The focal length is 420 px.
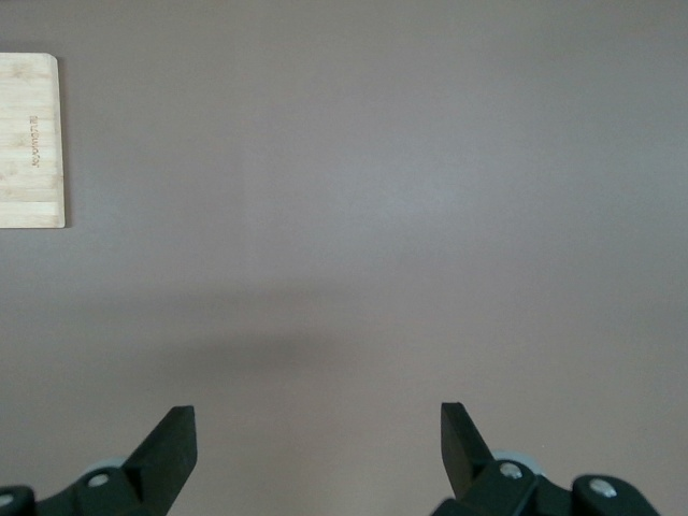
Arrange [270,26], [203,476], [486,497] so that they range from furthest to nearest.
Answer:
[203,476]
[270,26]
[486,497]

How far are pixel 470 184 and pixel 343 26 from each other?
28.6 centimetres

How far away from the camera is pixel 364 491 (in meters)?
0.630

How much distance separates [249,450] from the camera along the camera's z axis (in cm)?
62.3

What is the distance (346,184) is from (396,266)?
5.42 inches

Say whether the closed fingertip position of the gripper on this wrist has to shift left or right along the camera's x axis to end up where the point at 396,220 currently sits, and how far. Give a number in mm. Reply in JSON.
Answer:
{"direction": "right", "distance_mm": 82}

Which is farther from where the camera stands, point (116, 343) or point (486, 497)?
point (116, 343)

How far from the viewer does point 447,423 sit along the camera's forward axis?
0.480ft

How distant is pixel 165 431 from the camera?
0.127m

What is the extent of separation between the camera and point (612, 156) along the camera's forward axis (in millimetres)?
598

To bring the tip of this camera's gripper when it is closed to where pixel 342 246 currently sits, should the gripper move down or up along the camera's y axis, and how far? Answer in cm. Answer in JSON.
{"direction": "up", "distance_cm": 7.8}

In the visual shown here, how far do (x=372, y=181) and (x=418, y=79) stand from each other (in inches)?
6.22

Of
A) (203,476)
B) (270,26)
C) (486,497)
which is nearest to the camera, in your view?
(486,497)

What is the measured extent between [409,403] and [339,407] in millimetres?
105

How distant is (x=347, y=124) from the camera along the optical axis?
591 millimetres

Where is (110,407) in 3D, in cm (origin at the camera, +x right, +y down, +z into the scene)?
(-35.3, 22.1, 61.5)

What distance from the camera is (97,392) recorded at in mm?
614

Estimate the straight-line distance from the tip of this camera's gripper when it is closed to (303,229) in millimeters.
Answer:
451

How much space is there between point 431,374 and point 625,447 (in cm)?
32.0

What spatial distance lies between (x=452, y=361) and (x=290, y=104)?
44.0 centimetres

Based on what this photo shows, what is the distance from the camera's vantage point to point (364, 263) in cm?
60.5

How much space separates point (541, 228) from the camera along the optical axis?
604 millimetres

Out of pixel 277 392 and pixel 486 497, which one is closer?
pixel 486 497

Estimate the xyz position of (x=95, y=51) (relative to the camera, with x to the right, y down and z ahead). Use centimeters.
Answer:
(-35.4, -29.4, 57.9)

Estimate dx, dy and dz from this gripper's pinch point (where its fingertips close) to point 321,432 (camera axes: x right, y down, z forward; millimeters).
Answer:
(-26, 200, 458)

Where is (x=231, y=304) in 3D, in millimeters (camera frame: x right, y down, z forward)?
(-168, 66, 607)
